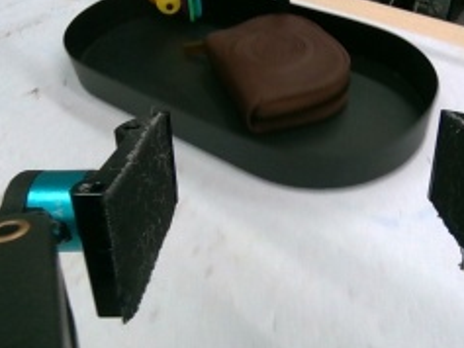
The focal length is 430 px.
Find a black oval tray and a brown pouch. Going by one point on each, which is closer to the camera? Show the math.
Black oval tray: pixel (124, 42), depth ≈ 37.6 cm
Brown pouch: pixel (280, 61), depth ≈ 28.8 cm
Compare the depths: 28.8 < 37.6
Answer: brown pouch
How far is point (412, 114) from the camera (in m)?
0.288
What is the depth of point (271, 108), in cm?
26.8
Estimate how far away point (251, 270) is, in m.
0.211
